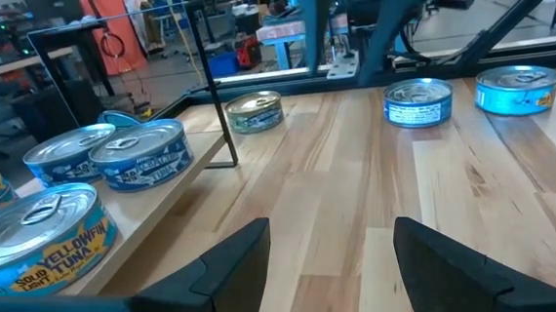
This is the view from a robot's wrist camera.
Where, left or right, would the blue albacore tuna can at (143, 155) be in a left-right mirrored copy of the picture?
right
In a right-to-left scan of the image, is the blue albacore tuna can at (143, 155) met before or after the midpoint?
after
